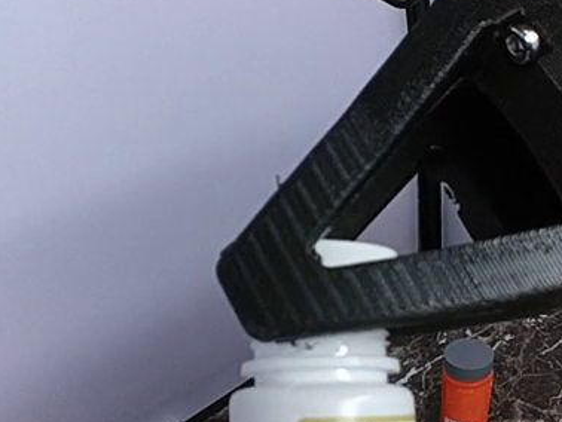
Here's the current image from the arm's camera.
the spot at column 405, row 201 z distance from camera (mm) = 844
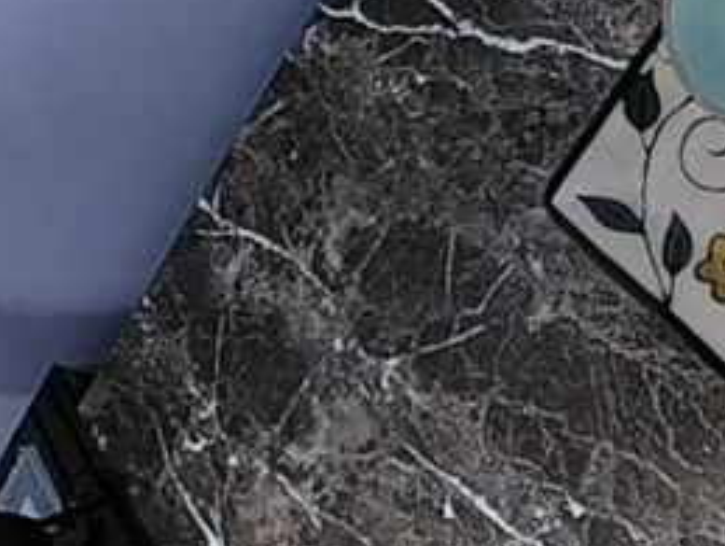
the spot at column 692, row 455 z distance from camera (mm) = 394
